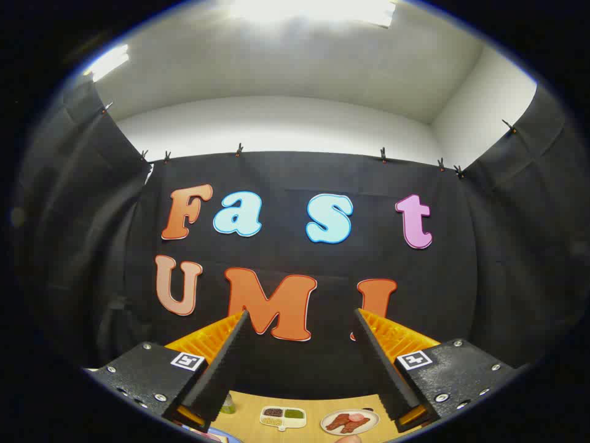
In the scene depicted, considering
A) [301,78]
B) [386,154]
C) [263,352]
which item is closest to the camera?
[263,352]

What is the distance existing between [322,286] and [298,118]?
150.8 centimetres

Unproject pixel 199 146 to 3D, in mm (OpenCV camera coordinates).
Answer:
(-765, -692, 1377)

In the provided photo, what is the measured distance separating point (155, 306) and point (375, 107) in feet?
8.48

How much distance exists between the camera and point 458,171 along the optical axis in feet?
2.57

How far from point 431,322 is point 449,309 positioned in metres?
0.10

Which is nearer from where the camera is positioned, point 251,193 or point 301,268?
point 301,268

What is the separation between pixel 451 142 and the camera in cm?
138.7

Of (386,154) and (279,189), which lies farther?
(386,154)

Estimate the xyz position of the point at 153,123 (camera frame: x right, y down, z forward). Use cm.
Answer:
(-157.3, -125.3, 153.8)

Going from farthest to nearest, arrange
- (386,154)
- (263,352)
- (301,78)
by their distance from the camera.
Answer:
(301,78) > (386,154) > (263,352)

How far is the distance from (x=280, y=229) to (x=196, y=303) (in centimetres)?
50.9

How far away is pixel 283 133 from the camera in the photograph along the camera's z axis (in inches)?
56.14

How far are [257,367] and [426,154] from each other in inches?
81.90

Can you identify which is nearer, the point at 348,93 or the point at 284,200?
the point at 284,200

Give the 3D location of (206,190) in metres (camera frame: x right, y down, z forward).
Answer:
(-0.424, -0.172, 0.889)

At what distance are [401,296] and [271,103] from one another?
1942 millimetres

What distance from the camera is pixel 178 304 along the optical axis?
2.387ft

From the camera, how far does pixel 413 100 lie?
143.6cm

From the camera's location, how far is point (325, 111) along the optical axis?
1.55 meters

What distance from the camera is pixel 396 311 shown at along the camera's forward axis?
572 mm

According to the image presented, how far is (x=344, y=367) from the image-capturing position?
0.55m

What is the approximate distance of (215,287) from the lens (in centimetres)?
71.3
